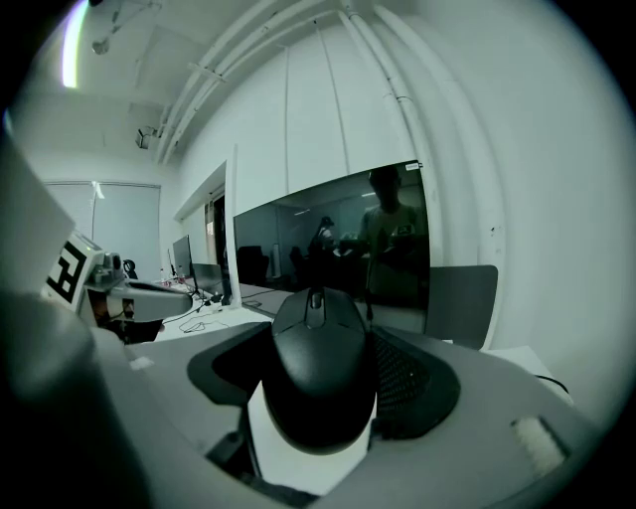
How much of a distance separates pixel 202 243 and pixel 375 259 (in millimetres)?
2097

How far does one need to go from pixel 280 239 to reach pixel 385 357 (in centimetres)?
36.5

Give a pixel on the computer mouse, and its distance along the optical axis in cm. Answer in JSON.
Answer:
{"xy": [318, 367], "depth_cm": 7.5}

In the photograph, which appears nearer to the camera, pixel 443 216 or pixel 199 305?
pixel 443 216

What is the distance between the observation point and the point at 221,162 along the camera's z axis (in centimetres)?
95.0

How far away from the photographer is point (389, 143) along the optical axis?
0.43 metres

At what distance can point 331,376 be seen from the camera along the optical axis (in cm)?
7.3

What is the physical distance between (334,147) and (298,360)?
66.5cm

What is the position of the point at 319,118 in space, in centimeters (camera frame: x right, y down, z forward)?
(-0.3, -60.2, 54.6)

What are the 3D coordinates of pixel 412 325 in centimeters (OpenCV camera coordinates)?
(17.4, 13.8, 24.0)

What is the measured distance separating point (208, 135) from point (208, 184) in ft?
2.13

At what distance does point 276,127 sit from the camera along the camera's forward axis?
67.1 cm

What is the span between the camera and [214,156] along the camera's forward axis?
3.495 ft

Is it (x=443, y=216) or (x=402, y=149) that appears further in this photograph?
(x=443, y=216)

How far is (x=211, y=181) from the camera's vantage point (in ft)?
3.81

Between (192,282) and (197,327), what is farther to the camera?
(192,282)

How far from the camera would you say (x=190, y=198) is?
1.42m

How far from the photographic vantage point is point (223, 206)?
140.6 centimetres
